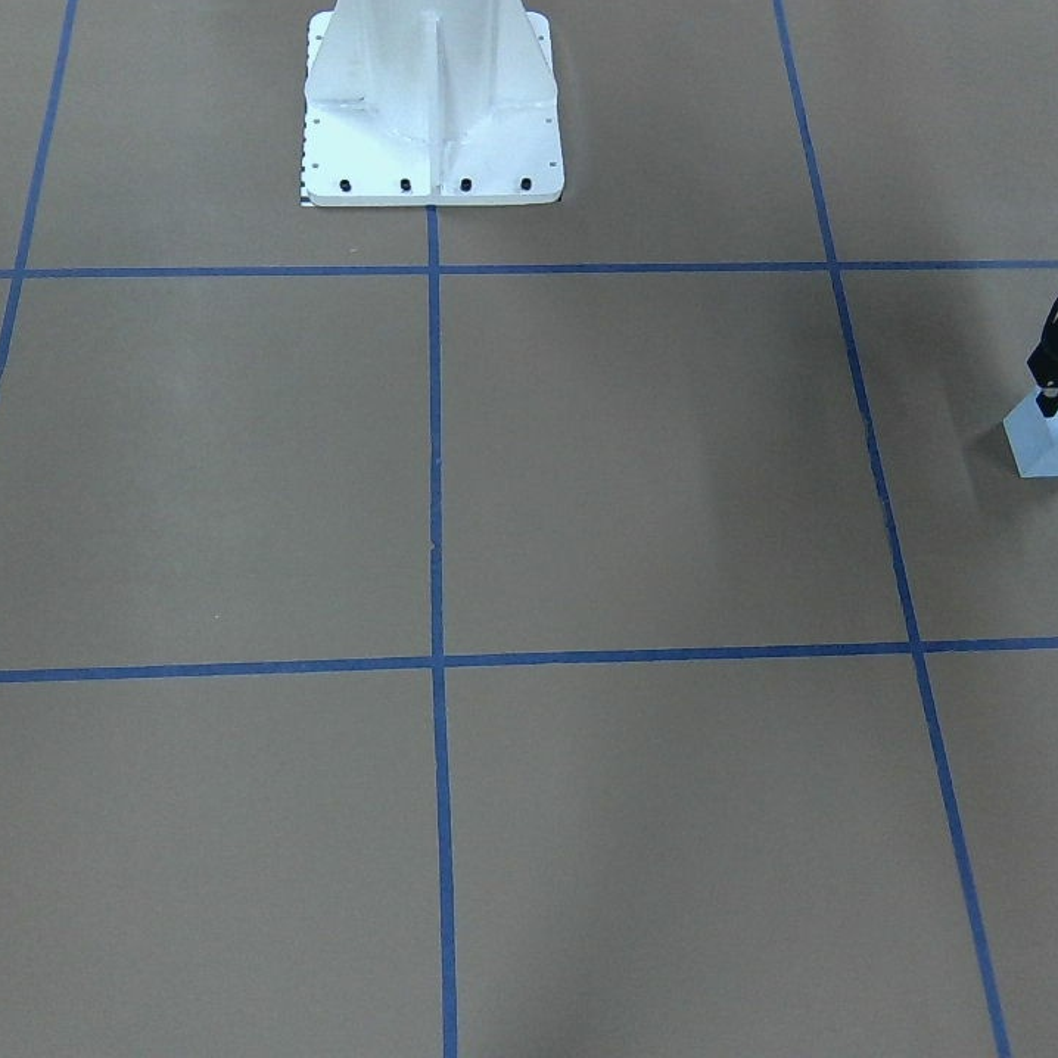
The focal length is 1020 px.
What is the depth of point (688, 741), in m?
0.82
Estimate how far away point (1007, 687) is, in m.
0.85
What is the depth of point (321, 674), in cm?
82.7
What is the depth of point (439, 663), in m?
0.83
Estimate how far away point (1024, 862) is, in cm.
78.8
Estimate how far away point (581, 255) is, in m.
1.02
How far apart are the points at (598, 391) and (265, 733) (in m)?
0.43
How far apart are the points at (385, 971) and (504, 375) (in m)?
0.52
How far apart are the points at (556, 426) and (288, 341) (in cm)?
26.7
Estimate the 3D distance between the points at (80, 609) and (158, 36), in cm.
66.7
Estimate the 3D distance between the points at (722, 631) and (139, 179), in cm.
72.5
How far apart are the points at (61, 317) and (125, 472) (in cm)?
18.6
